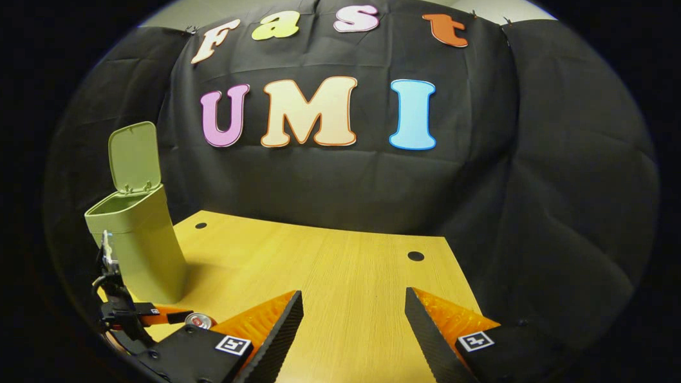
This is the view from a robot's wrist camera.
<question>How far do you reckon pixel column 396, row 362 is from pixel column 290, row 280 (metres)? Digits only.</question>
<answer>0.352</answer>
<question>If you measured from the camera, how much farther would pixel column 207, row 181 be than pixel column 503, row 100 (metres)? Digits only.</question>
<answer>0.251</answer>
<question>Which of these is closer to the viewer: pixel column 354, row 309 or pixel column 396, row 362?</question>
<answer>pixel column 396, row 362</answer>
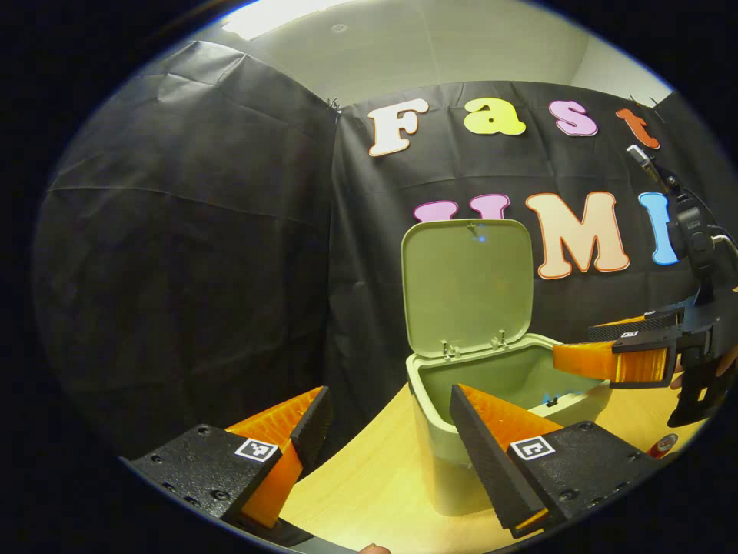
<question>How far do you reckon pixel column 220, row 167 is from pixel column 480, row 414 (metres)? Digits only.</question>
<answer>0.639</answer>
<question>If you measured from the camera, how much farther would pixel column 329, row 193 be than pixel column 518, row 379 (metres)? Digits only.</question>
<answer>0.586</answer>
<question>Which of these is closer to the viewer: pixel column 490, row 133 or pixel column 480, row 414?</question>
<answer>pixel column 480, row 414</answer>
